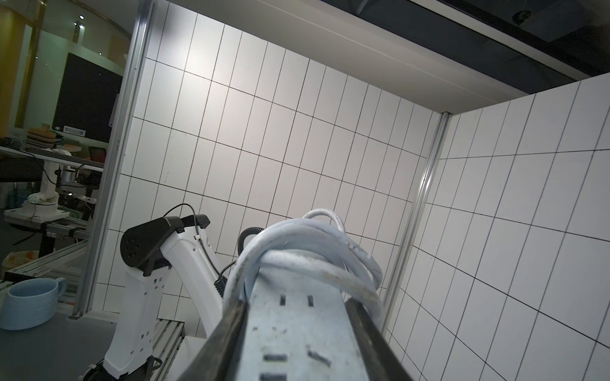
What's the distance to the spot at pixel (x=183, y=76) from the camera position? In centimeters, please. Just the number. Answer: 65.7
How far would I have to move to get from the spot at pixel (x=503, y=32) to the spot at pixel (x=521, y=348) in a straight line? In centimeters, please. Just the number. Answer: 212.3
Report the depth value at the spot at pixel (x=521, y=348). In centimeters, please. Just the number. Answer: 44.5
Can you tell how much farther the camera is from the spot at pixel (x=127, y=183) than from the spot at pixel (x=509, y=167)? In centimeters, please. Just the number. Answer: 10.7
